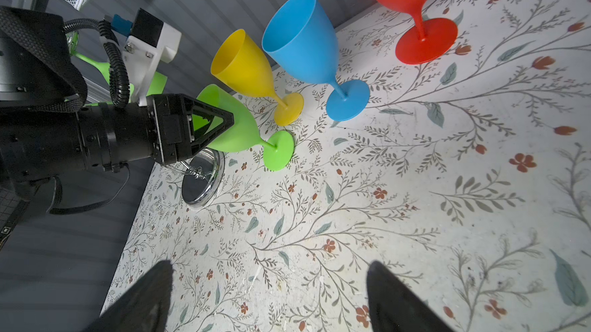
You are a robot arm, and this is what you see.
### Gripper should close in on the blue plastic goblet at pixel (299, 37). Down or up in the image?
up

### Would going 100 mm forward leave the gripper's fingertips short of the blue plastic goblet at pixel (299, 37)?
yes

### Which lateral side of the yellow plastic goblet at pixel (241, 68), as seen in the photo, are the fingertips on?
right

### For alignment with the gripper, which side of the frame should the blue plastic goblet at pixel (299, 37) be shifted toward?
left

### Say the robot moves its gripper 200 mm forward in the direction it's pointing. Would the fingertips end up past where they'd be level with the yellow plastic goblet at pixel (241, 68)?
no

